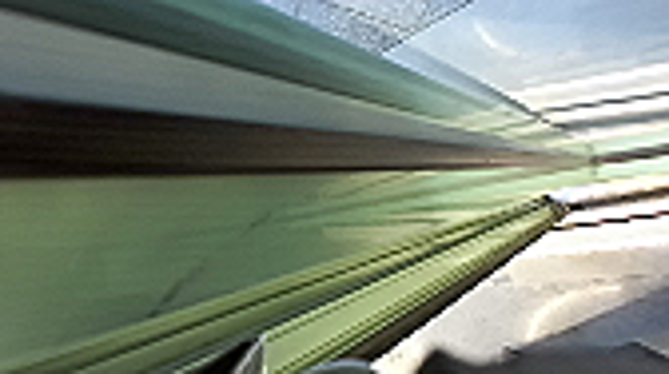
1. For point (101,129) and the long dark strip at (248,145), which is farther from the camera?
long dark strip at (248,145)
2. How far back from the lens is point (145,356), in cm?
16.0
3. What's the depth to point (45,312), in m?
0.136
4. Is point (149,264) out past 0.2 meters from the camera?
no
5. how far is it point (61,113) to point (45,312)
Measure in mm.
76
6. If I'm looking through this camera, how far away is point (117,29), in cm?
14.4
